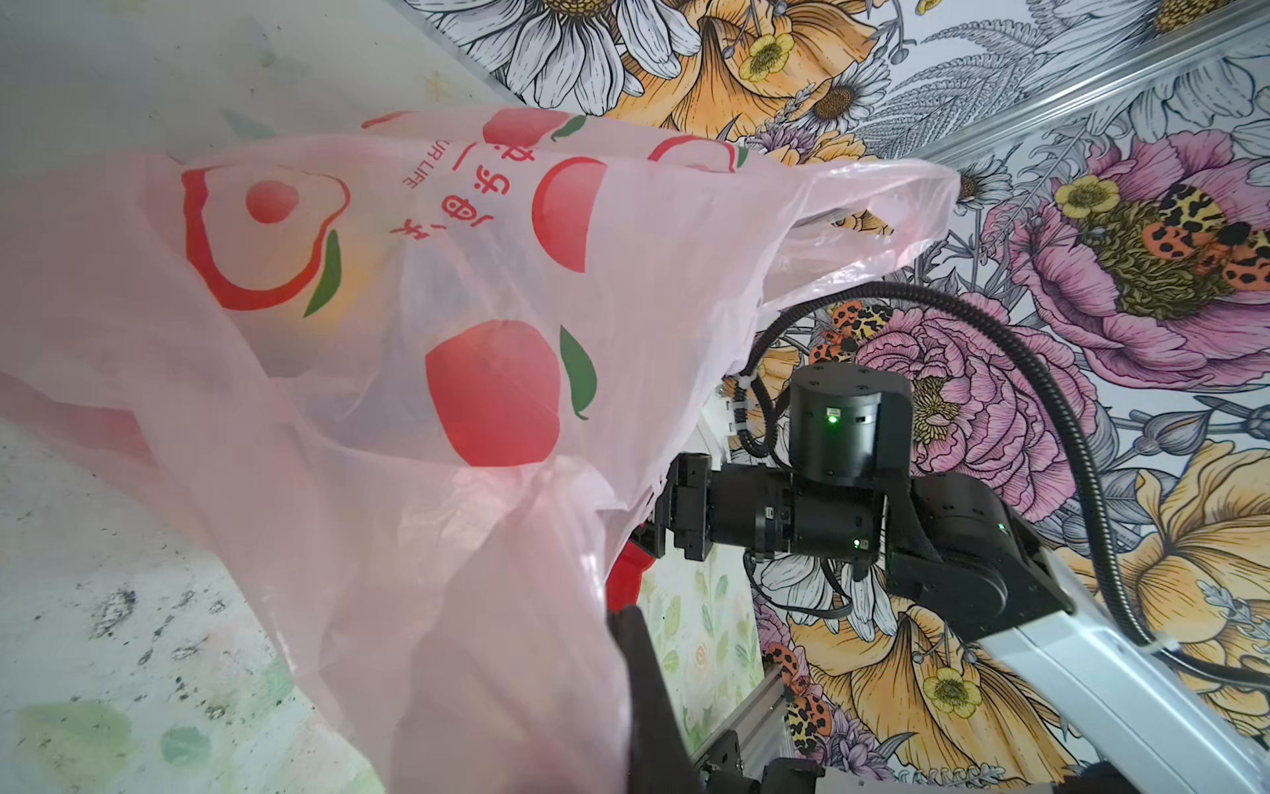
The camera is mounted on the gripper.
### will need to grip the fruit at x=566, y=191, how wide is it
Around 2.9 centimetres.

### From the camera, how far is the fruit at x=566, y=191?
Around 20.8 centimetres.

